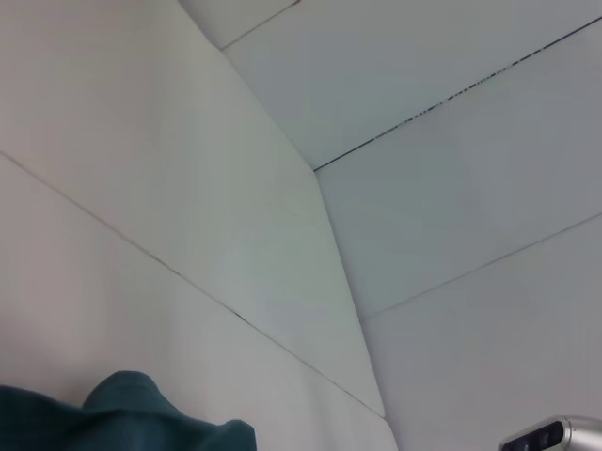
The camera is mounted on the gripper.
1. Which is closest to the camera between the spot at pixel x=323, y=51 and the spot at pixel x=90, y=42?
The spot at pixel x=90, y=42.
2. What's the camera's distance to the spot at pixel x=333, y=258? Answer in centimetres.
111.9 cm.
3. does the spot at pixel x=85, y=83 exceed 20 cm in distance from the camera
Yep.
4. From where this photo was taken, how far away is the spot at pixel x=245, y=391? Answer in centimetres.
54.2 cm.
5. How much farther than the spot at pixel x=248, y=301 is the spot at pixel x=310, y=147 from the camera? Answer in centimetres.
60.3 cm.
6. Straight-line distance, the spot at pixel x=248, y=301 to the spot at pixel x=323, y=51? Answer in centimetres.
58.8 cm.
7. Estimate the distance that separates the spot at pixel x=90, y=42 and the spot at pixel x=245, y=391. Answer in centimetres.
37.5 cm.
